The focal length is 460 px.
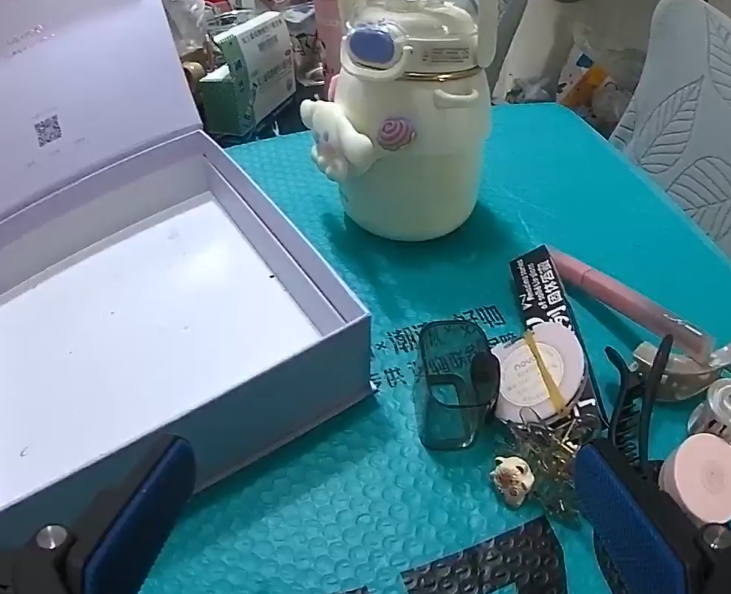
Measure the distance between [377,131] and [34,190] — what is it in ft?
0.786

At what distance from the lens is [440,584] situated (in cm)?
16.1

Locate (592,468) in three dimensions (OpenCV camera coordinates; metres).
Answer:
(0.054, 0.041, 0.094)

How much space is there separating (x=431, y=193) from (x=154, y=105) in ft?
0.684

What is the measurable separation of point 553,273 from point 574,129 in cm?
25.1

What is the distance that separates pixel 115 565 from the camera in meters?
0.065

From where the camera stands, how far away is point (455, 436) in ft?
0.644

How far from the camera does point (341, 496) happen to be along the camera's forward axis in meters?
0.190

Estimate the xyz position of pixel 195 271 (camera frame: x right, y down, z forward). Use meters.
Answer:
(-0.110, -0.017, 0.283)

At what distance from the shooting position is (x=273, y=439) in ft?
0.655

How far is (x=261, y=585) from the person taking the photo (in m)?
0.160

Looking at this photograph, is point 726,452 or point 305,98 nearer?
point 726,452

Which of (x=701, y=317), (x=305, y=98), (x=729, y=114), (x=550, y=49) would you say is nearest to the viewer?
(x=701, y=317)

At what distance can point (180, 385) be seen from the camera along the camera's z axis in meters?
0.226

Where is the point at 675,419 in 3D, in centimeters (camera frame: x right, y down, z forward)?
(17.3, 6.8, 20.7)

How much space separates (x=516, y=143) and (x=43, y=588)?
437 mm

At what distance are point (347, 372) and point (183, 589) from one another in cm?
12.4

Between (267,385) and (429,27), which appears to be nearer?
(267,385)

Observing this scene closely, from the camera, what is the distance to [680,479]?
0.538 ft

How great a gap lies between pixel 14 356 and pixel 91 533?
0.810 feet

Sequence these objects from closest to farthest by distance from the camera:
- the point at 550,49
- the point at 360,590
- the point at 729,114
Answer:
1. the point at 360,590
2. the point at 729,114
3. the point at 550,49

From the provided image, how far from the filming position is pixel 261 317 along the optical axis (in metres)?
0.257
